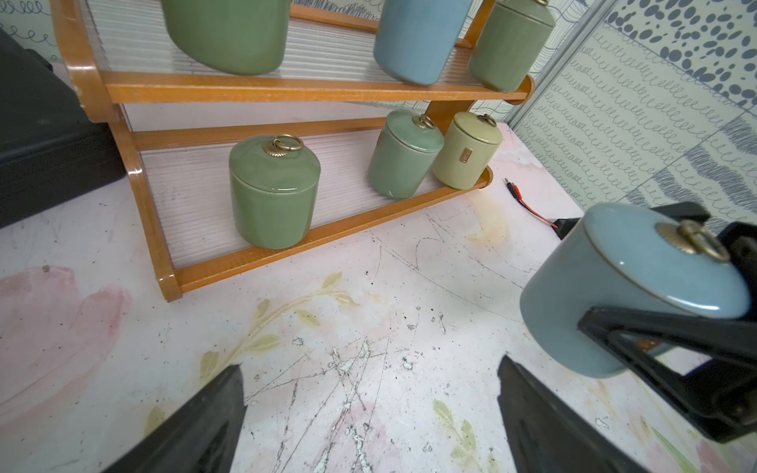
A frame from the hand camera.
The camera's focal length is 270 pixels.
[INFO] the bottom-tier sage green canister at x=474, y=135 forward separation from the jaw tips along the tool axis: 32.7 cm
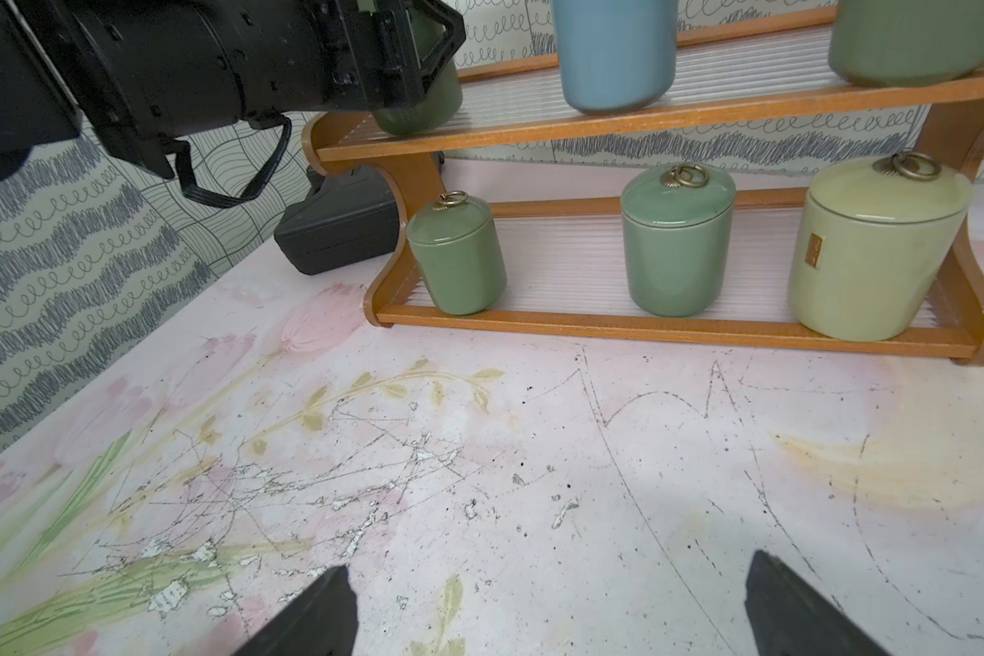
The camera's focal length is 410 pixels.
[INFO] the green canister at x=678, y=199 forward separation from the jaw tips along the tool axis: 23.0 cm
